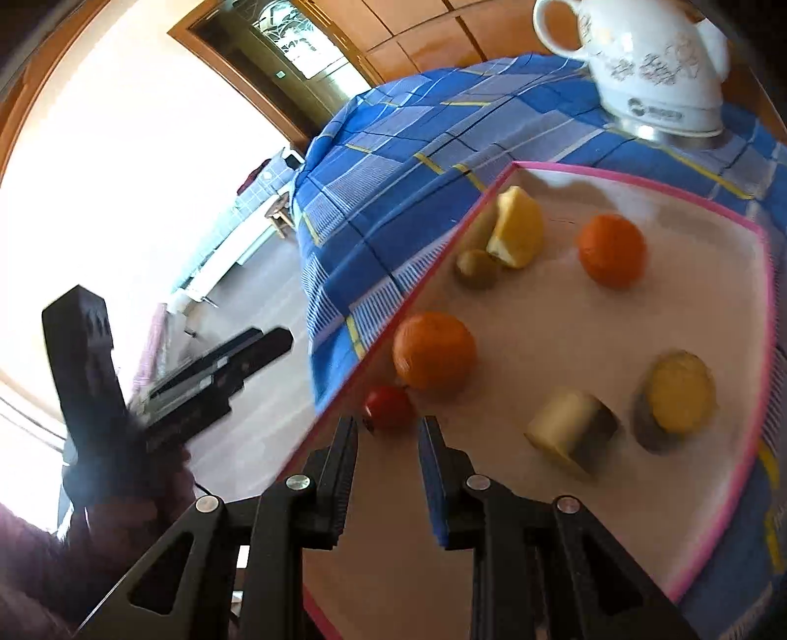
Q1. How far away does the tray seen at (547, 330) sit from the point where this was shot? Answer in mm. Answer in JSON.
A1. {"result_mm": 141}

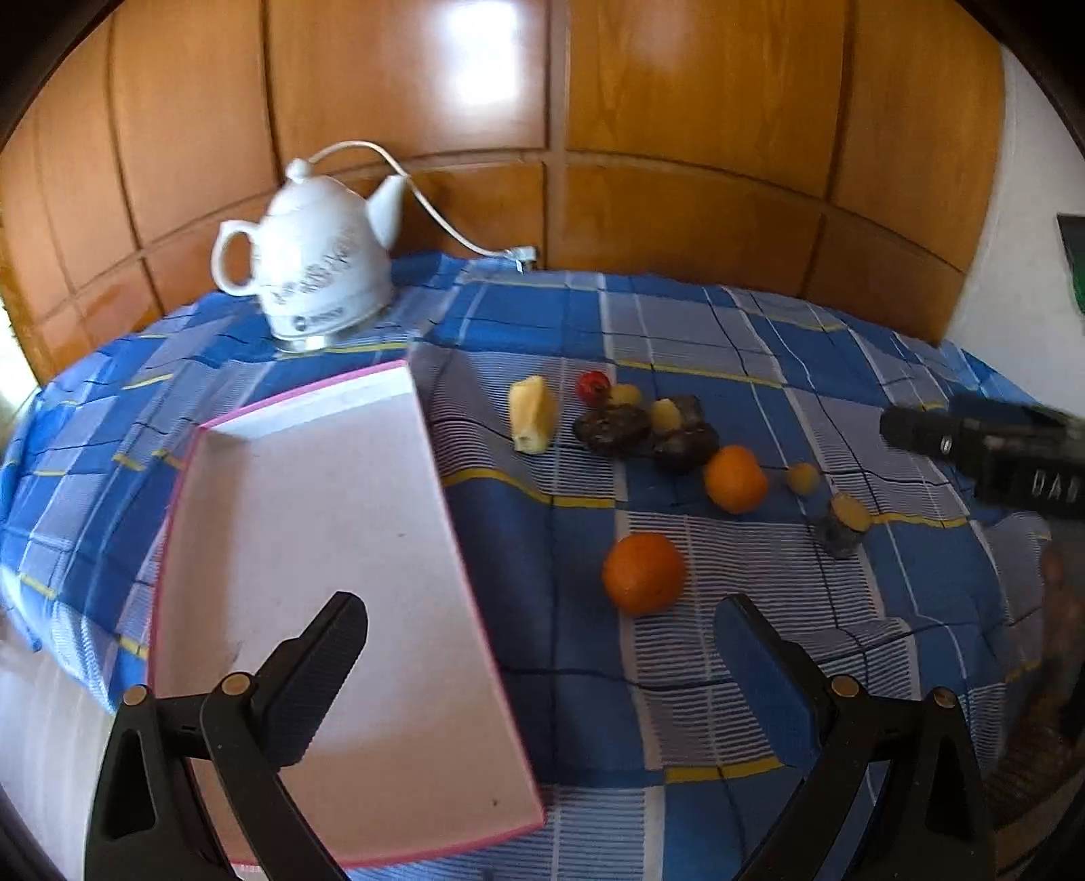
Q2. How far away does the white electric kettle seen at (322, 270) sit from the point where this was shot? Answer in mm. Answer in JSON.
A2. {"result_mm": 318}

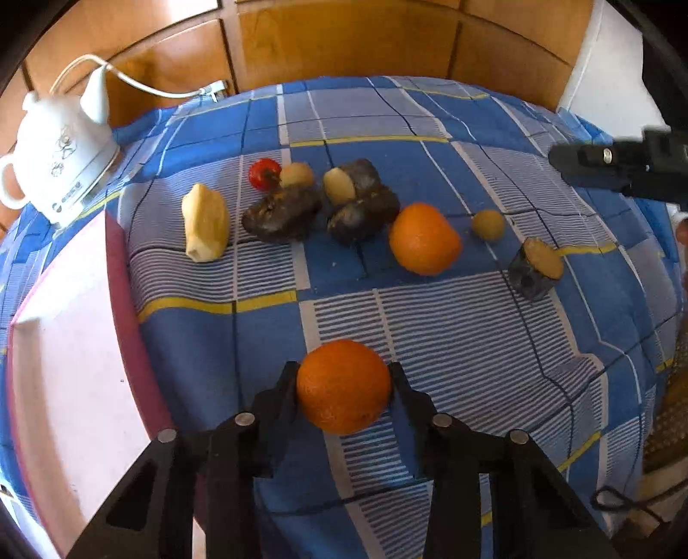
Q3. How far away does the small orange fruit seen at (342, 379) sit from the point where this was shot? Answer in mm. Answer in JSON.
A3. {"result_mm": 91}

